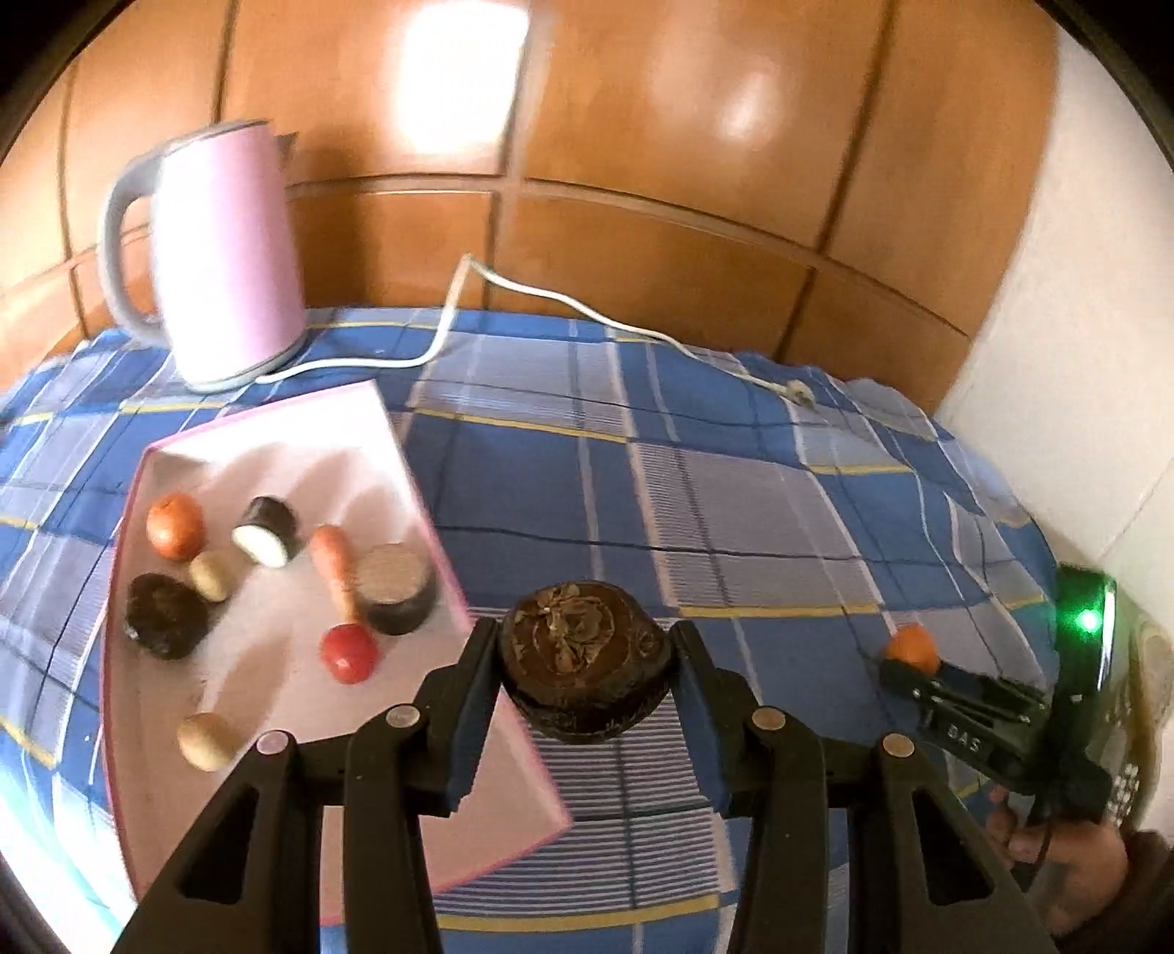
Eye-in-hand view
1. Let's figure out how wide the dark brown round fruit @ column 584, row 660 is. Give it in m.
0.037 metres
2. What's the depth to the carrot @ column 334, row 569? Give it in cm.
19.3 centimetres
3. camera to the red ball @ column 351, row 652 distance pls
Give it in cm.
16.1 centimetres
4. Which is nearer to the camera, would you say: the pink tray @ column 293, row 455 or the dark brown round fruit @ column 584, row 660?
the dark brown round fruit
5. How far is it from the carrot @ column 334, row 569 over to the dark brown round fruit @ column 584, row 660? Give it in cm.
15.6 centimetres
